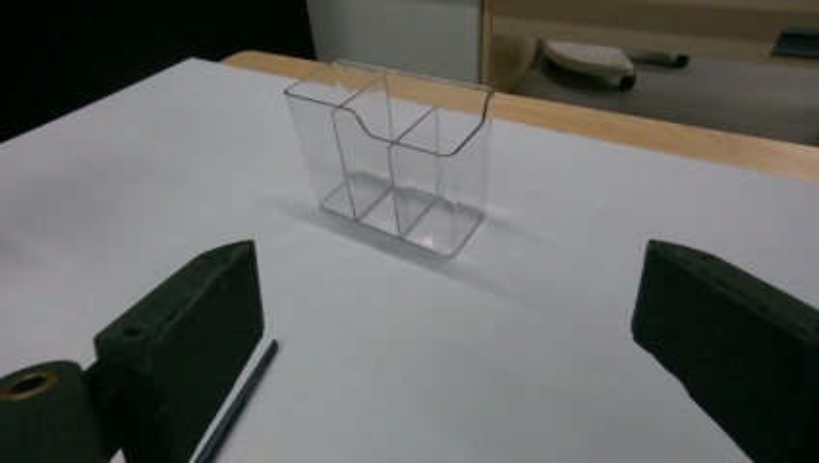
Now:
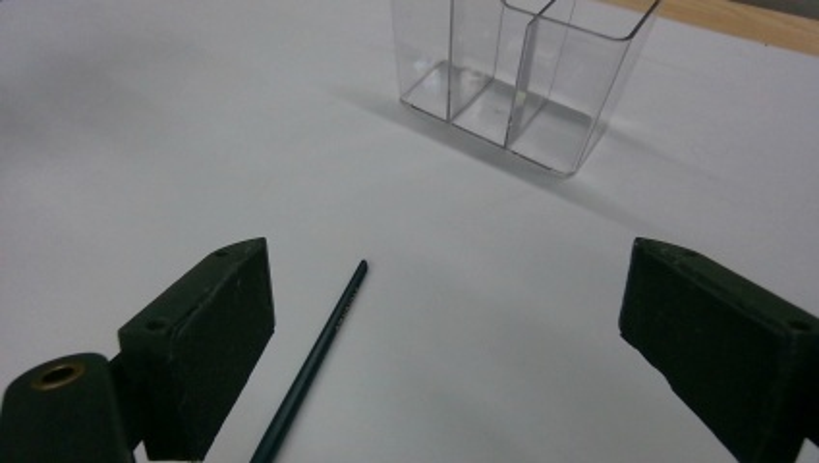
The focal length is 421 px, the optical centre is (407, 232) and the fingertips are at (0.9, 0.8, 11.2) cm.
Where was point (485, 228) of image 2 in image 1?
[380, 306]
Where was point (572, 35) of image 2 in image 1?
[417, 155]
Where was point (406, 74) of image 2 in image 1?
[322, 185]
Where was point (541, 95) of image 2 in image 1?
[434, 194]
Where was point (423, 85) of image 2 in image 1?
[338, 194]
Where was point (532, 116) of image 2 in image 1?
[423, 212]
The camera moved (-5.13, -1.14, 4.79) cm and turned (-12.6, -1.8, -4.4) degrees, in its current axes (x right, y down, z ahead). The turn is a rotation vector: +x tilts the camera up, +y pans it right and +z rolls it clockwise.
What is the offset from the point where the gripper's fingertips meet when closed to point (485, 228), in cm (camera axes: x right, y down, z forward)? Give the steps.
In image 1: (380, 306)
Lens distortion: small
Without the rotation = (380, 306) rotated by (12.6, 1.8, 4.4) degrees = (392, 211)
Disparity in x = 392 − 485 = -93 px
Pixels from centre = 392 − 407 = -15 px
Depth = (focal length × move right − pixels from centre × move ahead) ÷ disparity = (421 × (-5.13) − (-15) × 4.79) ÷ (-93) = (-2159.73 − (-71.85)) ÷ (-93) = -2087.88 ÷ (-93) = 22.5 cm
Right of the camera = (x − centre x) × depth ÷ focal length = (485 − 407) × 22.5 ÷ 421 = 4.2 cm
Down from the camera = (y − centre y) × depth ÷ focal length = (228 − 232) × 22.5 ÷ 421 = -0.2 cm
Offset = (right, down, depth) − fingertips = (4.2, -0.2, 22.5) − (0.9, 0.8, 11.2) = (3.3, -1.0, 11.3) cm
Between the fingers? no
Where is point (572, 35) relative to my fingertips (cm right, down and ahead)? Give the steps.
In image 1: (417, 155)
Lens distortion: small
Without the rotation = (417, 155) rotated by (12.6, 1.8, 4.4) degrees = (441, 55)
Disparity in x = 441 − 572 = -131 px
Pixels from centre = 441 − 407 = 34 px
Depth = (focal length × move right − pixels from centre × move ahead) ÷ disparity = (421 × (-5.13) − 34 × 4.79) ÷ (-131) = (-2159.73 − 162.86) ÷ (-131) = -2322.59 ÷ (-131) = 17.7 cm
Right of the camera = (x − centre x) × depth ÷ focal length = (572 − 407) × 17.7 ÷ 421 = 6.9 cm
Down from the camera = (y − centre y) × depth ÷ focal length = (35 − 232) × 17.7 ÷ 421 = -8.3 cm
Offset = (right, down, depth) − fingertips = (6.9, -8.3, 17.7) − (0.9, 0.8, 11.2) = (6.0, -9.1, 6.5) cm
Between the fingers? no
